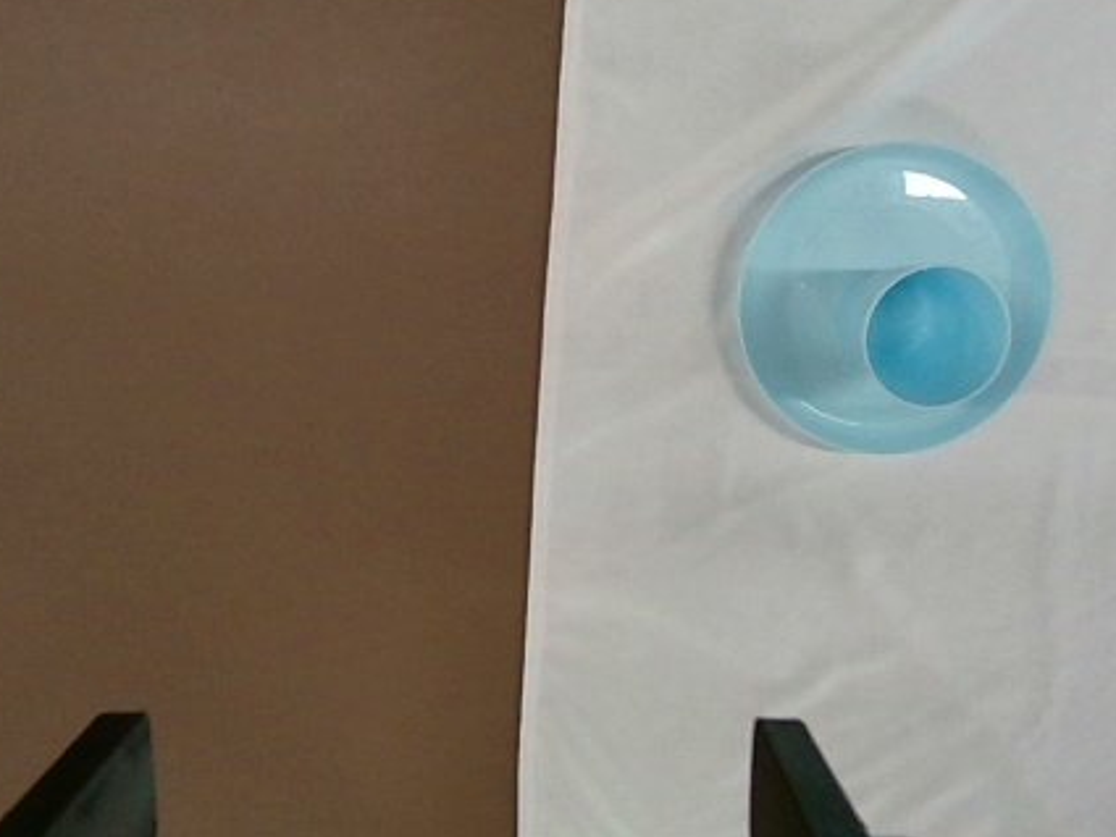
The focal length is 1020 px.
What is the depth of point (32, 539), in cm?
65.3
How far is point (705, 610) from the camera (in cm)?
65.0
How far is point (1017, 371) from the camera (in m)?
0.609
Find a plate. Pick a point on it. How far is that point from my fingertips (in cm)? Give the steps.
Where the fingertips would meet: at (451, 776), depth ≈ 16.4 cm
Plate: at (878, 208), depth ≈ 59.7 cm
Ahead = object depth − fingertip depth = 59.7 − 16.4 = 43.3 cm
Right of the fingertips ≈ 22.4 cm
Down from the fingertips ≈ -17.0 cm
Total distance = √(ahead² + right² + down²) = √(43.3² + 22.4² + (-17.0)²) = 51.6 cm
